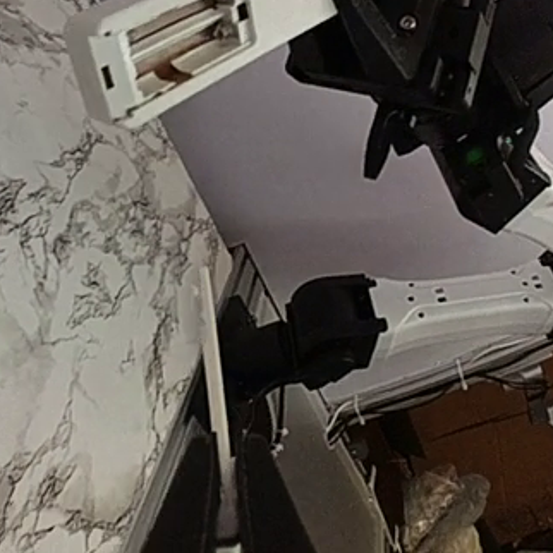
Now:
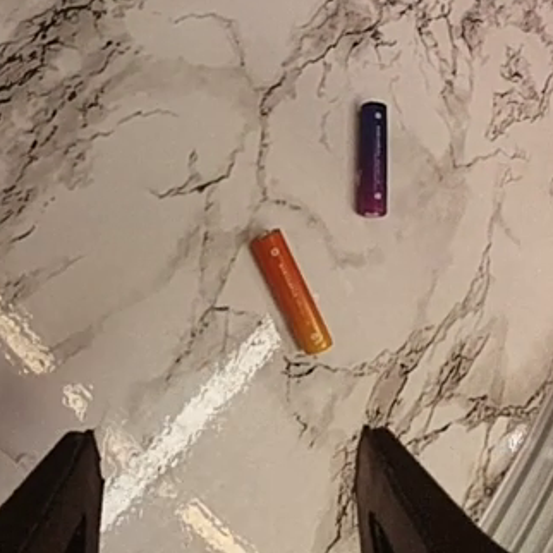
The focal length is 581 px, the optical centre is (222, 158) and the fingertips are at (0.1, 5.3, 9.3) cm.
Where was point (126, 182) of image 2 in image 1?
out of view
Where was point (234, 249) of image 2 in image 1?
out of view
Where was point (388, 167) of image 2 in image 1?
out of view
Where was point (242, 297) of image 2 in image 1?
out of view
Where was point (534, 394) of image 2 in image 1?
[122, 515]
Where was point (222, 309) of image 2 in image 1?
out of view
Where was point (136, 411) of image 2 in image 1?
out of view
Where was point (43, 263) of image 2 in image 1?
out of view
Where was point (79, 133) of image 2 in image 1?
out of view
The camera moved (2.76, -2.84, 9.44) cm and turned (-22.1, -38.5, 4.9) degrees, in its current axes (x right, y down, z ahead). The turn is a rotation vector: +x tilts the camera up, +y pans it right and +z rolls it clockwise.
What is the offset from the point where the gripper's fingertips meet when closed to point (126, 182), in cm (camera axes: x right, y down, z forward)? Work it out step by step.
Same point in image 1: out of view, so can't triangulate
Depth by eye ≈ 17.3 cm
Right of the camera = (x - centre x) × depth / focal length = (126 - 222) × 17.3 / 581 = -2.9 cm
Down from the camera = (y - centre y) × depth / focal length = (182 - 158) × 17.3 / 581 = 0.7 cm
From the fingertips = (right, down, depth) - fingertips = (-2.9, 0.7, 17.3) - (0.1, 5.3, 9.3) = (-3.0, -4.6, 8.0) cm
Between the fingers? no
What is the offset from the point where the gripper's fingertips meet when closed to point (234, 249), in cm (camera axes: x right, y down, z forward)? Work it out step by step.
Same point in image 1: out of view, so can't triangulate
Depth by eye ≈ 18.4 cm
Right of the camera = (x - centre x) × depth / focal length = (234 - 222) × 18.4 / 581 = 0.4 cm
Down from the camera = (y - centre y) × depth / focal length = (249 - 158) × 18.4 / 581 = 2.9 cm
From the fingertips = (right, down, depth) - fingertips = (0.4, 2.9, 18.4) - (0.1, 5.3, 9.3) = (0.3, -2.4, 9.1) cm
Between the fingers? no
